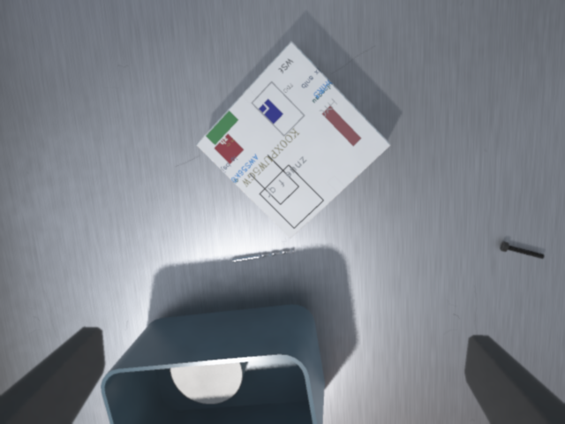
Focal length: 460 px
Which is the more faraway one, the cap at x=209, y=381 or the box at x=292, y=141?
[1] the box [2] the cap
[2] the cap
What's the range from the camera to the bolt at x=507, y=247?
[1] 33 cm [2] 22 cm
[1] 33 cm
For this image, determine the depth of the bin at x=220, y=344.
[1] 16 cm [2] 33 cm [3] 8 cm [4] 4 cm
[2] 33 cm
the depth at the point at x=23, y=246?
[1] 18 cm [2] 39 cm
[2] 39 cm
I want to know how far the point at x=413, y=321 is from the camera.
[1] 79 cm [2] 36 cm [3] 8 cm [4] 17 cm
[2] 36 cm
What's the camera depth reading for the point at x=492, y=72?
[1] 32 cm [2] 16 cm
[1] 32 cm
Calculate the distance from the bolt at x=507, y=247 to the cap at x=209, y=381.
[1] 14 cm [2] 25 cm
[2] 25 cm
